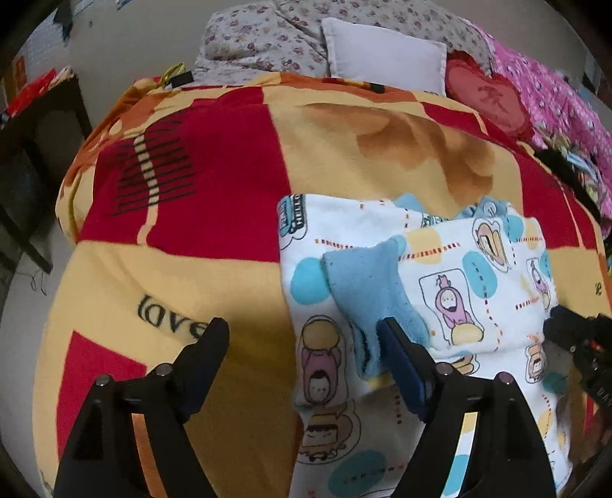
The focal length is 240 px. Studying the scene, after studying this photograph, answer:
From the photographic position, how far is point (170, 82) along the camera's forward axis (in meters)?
0.44

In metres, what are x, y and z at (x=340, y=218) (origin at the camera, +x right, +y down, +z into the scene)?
(0.021, -0.023, 0.133)

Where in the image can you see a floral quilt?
[268,42]

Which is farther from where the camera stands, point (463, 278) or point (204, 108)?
point (204, 108)

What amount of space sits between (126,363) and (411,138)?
0.26 meters

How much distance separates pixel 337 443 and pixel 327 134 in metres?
0.19

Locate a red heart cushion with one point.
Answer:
(493, 100)

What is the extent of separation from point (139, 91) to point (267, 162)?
1.613ft

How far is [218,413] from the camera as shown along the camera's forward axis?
0.10 m

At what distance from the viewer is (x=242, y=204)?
0.17m

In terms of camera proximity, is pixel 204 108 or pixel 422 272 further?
pixel 204 108

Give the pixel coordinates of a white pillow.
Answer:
[383,54]

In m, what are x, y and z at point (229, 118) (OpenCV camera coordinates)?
(-0.060, -0.113, 0.161)

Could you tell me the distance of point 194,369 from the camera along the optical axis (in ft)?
0.24

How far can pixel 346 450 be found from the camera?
7.8cm

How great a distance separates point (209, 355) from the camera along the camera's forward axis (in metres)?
0.09

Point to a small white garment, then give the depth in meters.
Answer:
[451, 276], 0.117 meters

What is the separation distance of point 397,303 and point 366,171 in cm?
10.1

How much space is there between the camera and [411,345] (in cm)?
8.4

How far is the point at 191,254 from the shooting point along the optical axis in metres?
0.15

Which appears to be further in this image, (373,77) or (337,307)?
(373,77)
